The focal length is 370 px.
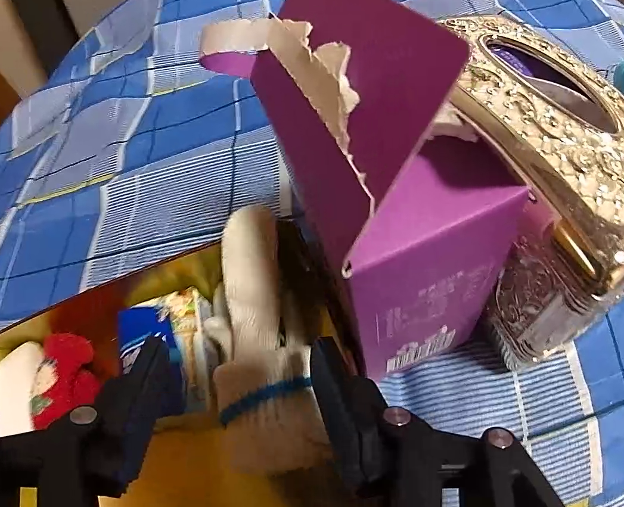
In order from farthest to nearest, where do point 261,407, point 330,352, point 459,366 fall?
point 459,366
point 261,407
point 330,352

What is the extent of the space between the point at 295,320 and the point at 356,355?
0.03 m

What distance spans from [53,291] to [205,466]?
0.701 ft

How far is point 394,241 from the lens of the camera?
87 millimetres

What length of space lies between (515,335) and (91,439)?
0.16 metres

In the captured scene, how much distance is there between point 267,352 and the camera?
0.494ft

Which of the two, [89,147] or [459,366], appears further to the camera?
[89,147]

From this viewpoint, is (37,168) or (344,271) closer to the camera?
(344,271)

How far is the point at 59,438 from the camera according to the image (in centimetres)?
5.7

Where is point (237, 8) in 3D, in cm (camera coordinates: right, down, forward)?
(-9.2, -35.9, 44.2)

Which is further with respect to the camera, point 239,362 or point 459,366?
point 459,366

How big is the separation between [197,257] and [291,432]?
10.4 centimetres

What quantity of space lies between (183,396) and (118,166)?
271 mm

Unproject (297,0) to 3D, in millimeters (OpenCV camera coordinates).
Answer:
(-1, -85, 103)

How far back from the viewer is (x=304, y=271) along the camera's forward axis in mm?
164

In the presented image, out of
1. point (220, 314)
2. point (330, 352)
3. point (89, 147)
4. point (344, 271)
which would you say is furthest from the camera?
point (89, 147)

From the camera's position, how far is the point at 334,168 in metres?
0.09

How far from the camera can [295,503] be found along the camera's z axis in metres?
0.15

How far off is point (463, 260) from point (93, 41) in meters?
0.76

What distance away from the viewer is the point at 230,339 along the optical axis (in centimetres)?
17.9

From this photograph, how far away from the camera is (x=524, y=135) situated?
11.3 cm

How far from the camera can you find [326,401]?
3.91 inches

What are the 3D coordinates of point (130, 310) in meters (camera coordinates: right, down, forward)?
(-0.106, 0.034, 0.196)
